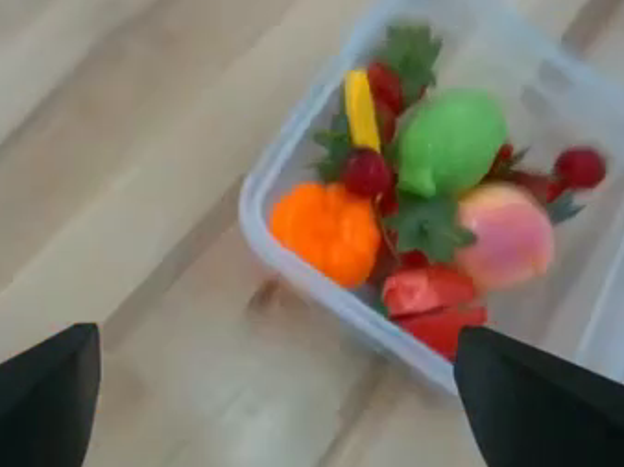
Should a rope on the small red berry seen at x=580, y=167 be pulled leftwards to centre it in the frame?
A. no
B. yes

B

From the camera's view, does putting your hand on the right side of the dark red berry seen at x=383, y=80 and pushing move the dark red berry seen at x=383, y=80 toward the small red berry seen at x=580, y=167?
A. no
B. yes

A

